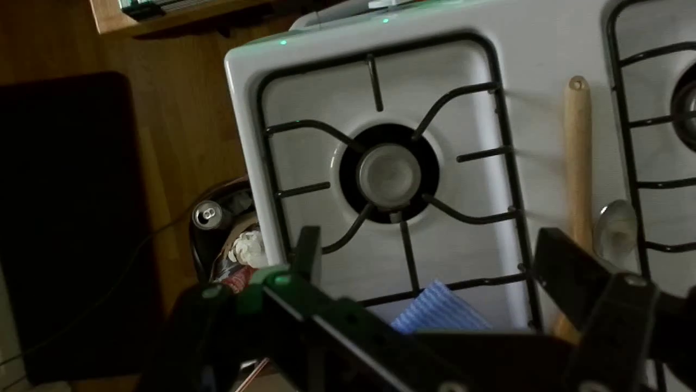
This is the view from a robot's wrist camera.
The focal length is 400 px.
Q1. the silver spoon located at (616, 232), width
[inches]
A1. Approximately 1.6 inches.

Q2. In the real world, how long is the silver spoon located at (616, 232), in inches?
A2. Approximately 2.4 inches.

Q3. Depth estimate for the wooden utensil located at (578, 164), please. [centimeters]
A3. Approximately 36.6 centimeters.

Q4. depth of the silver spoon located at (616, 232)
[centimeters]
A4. Approximately 37.2 centimeters.

